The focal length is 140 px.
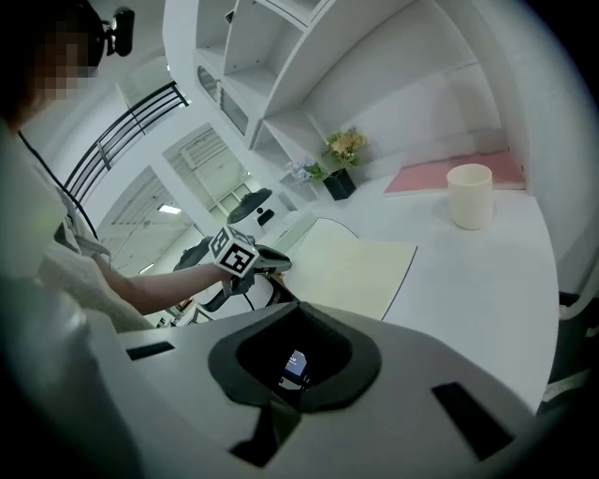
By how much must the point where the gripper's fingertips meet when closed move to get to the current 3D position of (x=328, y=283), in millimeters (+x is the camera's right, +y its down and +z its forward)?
(71, 50, 191)

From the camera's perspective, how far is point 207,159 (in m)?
2.588

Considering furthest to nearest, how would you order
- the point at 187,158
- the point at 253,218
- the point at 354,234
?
the point at 187,158
the point at 253,218
the point at 354,234

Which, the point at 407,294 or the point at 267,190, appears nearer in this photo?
the point at 407,294

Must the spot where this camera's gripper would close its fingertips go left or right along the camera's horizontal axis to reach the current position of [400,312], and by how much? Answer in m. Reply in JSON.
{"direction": "right", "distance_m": 0.155}

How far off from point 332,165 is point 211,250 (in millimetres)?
640

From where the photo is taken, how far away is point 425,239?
0.731 feet

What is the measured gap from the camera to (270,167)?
81.9 cm

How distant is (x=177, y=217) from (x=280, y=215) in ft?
14.893

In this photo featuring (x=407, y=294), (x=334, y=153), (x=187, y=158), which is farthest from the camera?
(x=187, y=158)

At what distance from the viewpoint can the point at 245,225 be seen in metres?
1.177

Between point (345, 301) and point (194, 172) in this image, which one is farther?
point (194, 172)

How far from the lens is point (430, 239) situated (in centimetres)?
21.5

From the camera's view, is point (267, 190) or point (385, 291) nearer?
point (385, 291)

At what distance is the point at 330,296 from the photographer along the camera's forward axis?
0.891 ft

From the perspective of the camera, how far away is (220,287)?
1.087 m

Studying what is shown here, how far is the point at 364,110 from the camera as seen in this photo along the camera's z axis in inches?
16.55

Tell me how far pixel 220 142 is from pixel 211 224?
2.047 metres

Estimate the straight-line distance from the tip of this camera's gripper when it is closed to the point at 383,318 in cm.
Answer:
16.6

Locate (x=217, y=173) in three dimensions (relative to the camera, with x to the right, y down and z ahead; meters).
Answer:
(-2.289, -1.770, 3.442)

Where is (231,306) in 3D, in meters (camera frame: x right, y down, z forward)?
(-0.588, 0.602, 1.086)

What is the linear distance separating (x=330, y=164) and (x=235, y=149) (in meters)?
1.523

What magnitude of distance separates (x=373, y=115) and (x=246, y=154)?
4.736 feet

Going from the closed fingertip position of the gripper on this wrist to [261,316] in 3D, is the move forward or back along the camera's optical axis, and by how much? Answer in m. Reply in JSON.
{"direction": "back", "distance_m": 0.024}

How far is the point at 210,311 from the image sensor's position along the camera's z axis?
3.279 feet

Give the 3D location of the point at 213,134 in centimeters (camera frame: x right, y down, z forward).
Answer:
(-160.5, -192.3, 206.8)

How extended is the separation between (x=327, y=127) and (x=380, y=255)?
66.9cm
